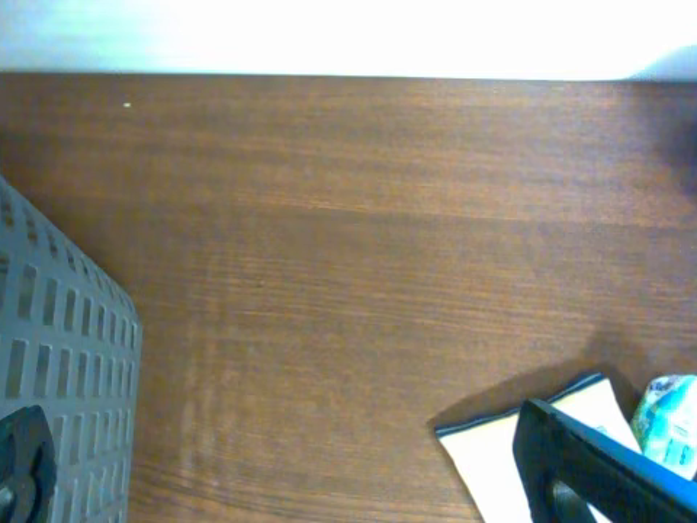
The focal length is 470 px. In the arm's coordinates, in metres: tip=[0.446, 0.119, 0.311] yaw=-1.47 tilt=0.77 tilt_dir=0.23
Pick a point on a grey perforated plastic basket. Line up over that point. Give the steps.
Grey perforated plastic basket: pixel (31, 327)
Spot straight below the gripper: (328, 415)
Error right in the image ≈ -0.142 m
Error up in the image ≈ 0.041 m
Image right, in the arm's axes = (cos(yaw), sin(yaw)) = (cos(-1.47), sin(-1.47)) = (0.101, -0.995)
Image up, in the arm's axes = (-sin(yaw), cos(yaw)) = (0.995, 0.101)
Move = error right × image right + error up × image up = -0.142 × (0.101, -0.995) + 0.041 × (0.995, 0.101) = (0.026, 0.145) m
Target = tip + move = (0.446, 0.119) + (0.026, 0.145) = (0.472, 0.264) m
Distance to move = √(0.026² + 0.145²) = 0.147 m
Lined up before the move (within 0.02 m)? 0.147 ≥ 0.02, so no
